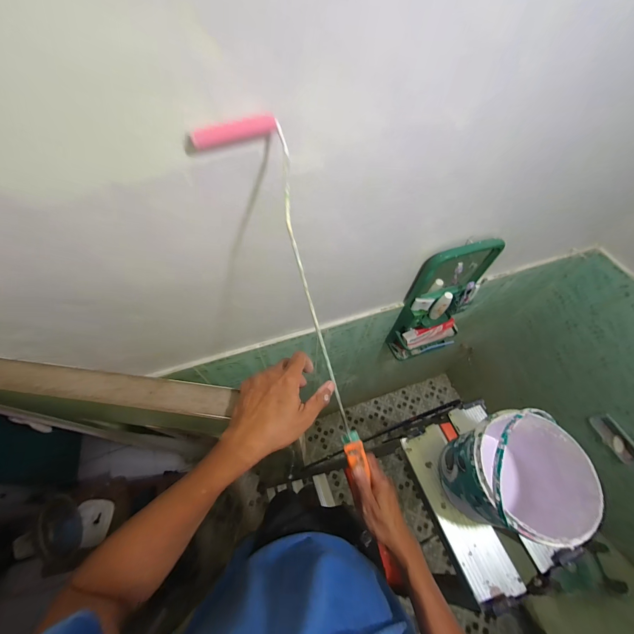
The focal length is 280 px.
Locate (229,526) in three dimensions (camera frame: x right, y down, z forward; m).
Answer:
(-0.597, 1.424, 1.915)

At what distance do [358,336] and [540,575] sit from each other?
76.8 centimetres

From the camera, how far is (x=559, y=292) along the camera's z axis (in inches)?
57.50

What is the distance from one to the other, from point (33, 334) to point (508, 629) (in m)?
2.644

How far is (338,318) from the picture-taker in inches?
36.80

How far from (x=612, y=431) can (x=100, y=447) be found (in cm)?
324.6

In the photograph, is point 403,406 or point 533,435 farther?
point 403,406

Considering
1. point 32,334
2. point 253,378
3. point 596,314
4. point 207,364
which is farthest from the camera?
point 596,314

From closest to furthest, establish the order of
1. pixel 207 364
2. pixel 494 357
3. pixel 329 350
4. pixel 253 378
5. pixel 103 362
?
pixel 253 378
pixel 103 362
pixel 207 364
pixel 329 350
pixel 494 357

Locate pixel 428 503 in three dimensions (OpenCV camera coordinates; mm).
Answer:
(208, 346, 522)

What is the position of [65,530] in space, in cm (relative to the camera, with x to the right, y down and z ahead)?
(-101.1, 85.7, 113.3)

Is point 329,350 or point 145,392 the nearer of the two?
point 145,392

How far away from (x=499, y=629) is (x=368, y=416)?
1.364 metres

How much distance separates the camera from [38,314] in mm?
581

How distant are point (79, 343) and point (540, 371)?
2145mm

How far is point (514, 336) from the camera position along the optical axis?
69.05 inches

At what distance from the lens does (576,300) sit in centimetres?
140.5

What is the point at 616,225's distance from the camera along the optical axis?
1313 mm

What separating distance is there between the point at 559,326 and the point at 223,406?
183.3cm

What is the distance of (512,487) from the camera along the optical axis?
52.0cm

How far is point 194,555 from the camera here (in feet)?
5.648

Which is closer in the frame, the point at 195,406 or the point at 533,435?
the point at 195,406

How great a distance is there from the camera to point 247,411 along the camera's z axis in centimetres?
30.9
